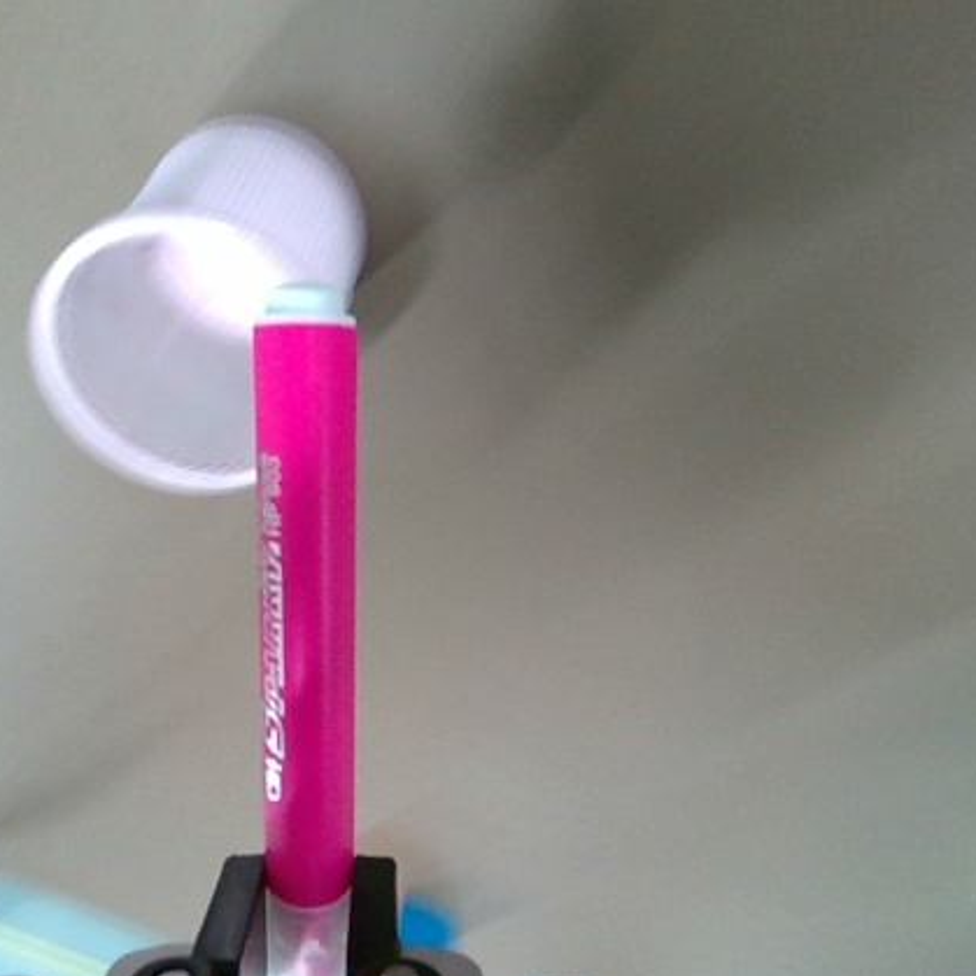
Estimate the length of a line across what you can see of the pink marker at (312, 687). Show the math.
Actual size: about 1.3 cm
Edges: (262, 687), (352, 687)
Apparent size = 352 - 262 = 90 px
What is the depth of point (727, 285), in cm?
32.7
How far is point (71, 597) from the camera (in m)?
0.475
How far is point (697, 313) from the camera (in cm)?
33.5
